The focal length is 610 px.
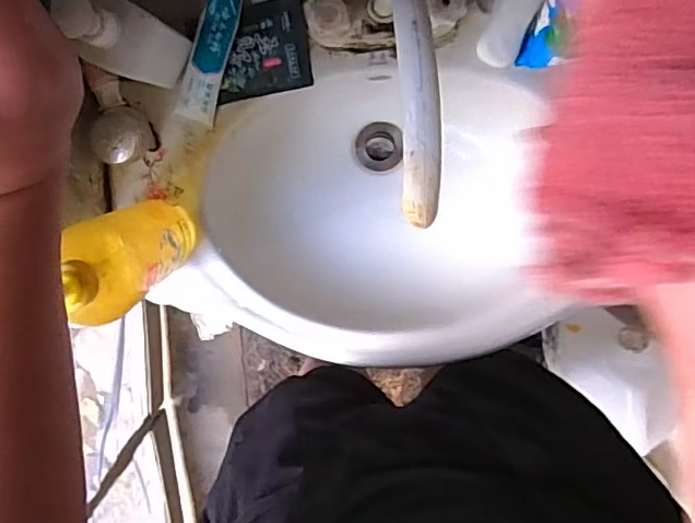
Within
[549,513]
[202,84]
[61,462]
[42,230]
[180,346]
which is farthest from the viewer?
[180,346]

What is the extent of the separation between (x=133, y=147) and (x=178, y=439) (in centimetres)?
99.9

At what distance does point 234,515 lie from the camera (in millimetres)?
520

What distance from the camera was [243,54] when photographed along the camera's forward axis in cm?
60.0

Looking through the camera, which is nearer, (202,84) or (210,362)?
(202,84)

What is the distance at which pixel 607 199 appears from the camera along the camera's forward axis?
0.145 m

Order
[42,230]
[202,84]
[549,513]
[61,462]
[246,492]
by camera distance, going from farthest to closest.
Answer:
[202,84], [246,492], [549,513], [61,462], [42,230]

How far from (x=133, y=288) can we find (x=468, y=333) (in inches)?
13.06

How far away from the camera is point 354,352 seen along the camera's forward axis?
66.7cm

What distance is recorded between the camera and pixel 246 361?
55.47 inches

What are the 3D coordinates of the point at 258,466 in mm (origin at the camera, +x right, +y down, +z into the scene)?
(-80, 175, 545)

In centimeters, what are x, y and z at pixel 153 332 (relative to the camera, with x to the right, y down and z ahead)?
(-42.7, 15.4, 131.9)

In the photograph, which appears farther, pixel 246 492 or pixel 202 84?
pixel 202 84

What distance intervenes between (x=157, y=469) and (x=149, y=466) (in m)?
0.030

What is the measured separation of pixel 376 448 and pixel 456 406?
0.111 metres

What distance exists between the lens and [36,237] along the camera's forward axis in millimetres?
225

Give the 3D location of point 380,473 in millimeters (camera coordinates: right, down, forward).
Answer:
(21, 154, 478)

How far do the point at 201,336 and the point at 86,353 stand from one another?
1.048 feet

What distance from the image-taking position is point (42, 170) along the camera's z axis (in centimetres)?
21.7

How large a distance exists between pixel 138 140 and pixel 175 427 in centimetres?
98.5

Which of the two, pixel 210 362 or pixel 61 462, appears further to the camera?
pixel 210 362

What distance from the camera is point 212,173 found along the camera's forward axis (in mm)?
641

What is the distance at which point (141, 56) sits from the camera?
19.74 inches
